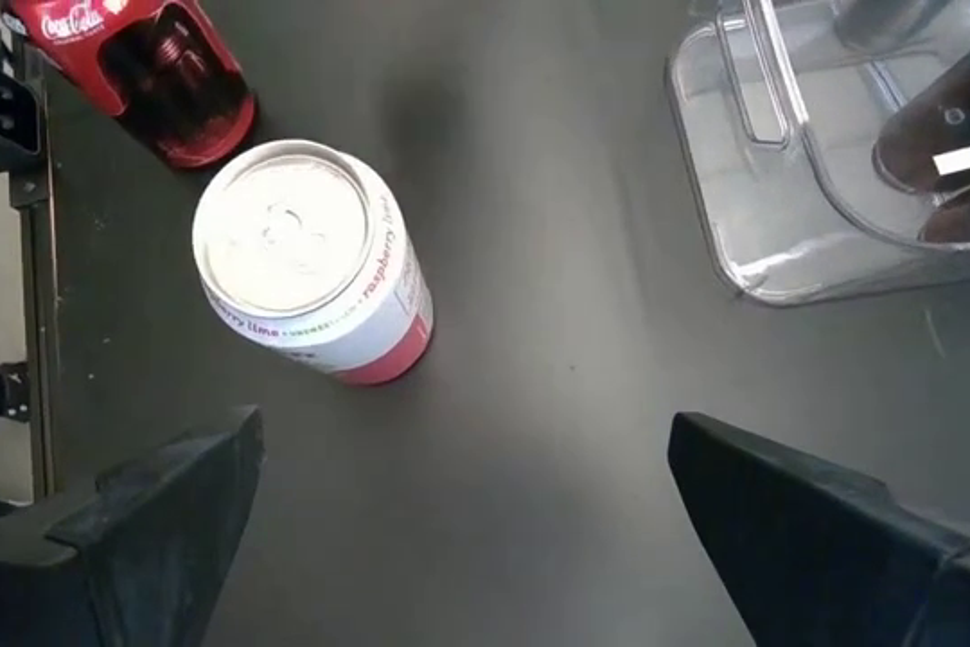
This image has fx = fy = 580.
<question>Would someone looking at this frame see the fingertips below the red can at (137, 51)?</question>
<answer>Yes.</answer>
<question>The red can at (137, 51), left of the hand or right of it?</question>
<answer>I'm going with left.</answer>
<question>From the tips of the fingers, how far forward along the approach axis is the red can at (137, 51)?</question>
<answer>16.0 centimeters in the pointing direction.</answer>
